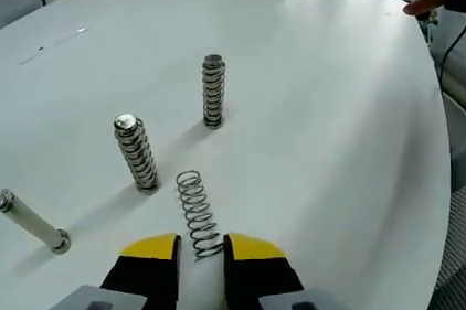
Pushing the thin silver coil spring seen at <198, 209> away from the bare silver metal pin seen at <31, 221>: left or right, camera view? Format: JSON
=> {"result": "right"}
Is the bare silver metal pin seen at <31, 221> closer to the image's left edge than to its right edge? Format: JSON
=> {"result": "yes"}
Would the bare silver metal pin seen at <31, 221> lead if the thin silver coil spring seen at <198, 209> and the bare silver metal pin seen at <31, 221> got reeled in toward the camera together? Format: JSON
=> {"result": "yes"}
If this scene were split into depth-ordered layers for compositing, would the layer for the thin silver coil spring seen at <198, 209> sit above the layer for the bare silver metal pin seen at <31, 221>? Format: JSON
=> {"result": "no"}
